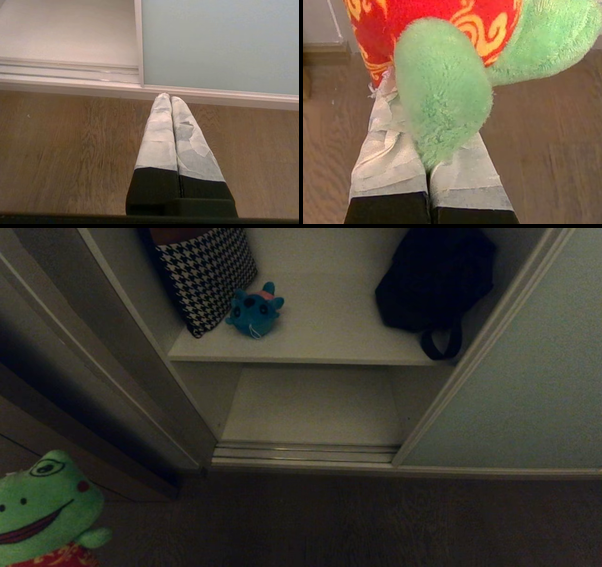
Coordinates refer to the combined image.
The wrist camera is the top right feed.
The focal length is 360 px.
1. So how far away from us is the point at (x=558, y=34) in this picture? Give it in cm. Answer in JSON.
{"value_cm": 15.1}
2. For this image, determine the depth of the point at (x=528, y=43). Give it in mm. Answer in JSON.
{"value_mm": 153}
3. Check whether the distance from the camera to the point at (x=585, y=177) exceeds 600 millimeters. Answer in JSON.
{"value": true}
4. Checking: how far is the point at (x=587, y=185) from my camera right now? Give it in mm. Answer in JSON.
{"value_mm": 758}
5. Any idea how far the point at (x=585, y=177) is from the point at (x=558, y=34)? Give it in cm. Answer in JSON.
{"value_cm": 66.9}
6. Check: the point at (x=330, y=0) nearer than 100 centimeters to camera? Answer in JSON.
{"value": true}
